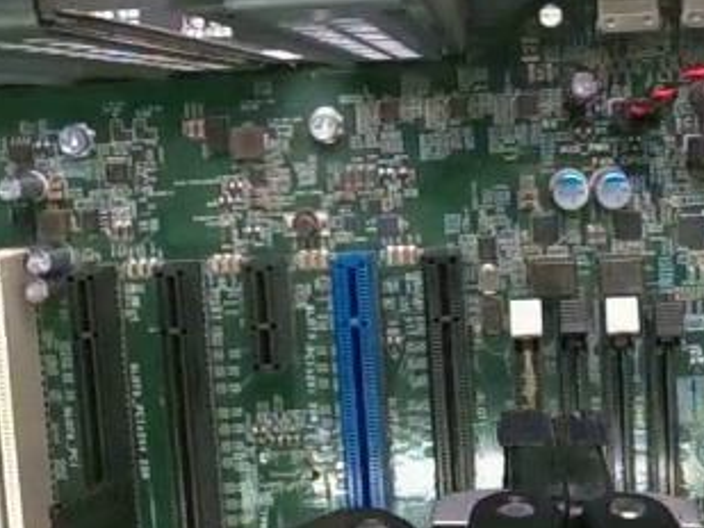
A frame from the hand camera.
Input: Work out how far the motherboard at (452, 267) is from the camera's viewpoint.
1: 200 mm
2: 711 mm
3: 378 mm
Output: 1
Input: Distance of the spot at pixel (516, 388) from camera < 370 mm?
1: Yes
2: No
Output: 1
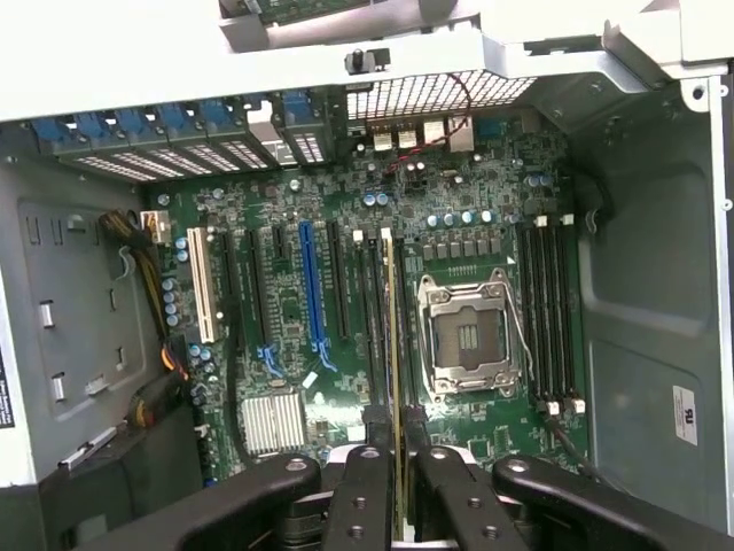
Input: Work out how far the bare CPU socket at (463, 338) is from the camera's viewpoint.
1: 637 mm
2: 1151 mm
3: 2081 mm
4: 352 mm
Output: 4
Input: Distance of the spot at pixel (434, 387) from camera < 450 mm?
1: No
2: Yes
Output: 2
